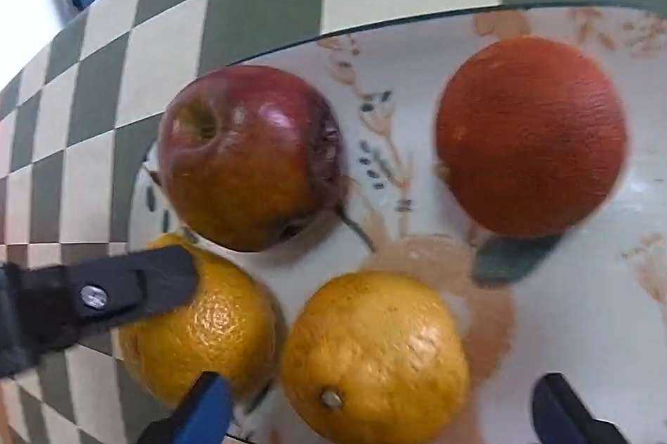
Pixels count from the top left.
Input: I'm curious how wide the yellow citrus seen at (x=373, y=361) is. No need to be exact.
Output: 51 millimeters
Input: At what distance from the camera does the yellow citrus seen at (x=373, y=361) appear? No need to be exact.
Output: 103 millimeters
